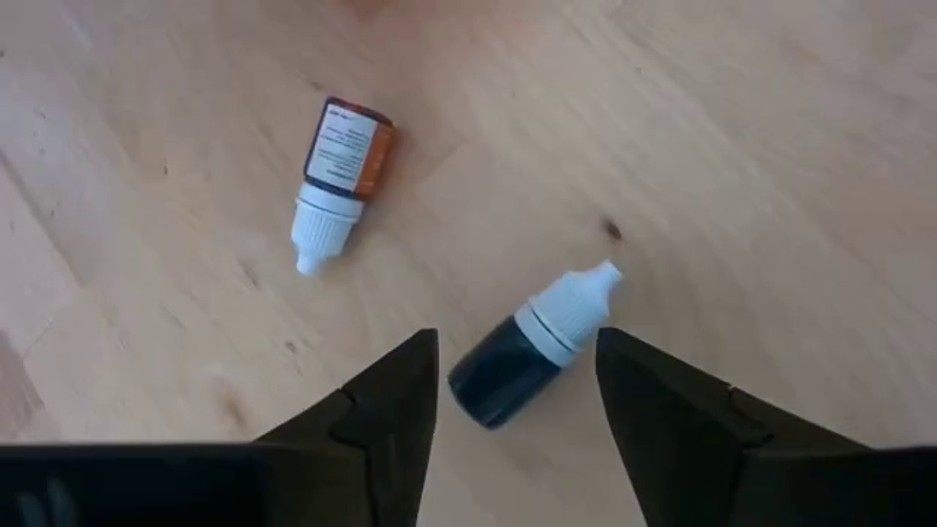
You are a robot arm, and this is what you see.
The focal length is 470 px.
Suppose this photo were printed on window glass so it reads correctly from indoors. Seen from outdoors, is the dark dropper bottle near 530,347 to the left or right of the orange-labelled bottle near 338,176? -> left
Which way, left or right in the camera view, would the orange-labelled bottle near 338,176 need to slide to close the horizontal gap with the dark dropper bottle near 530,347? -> right
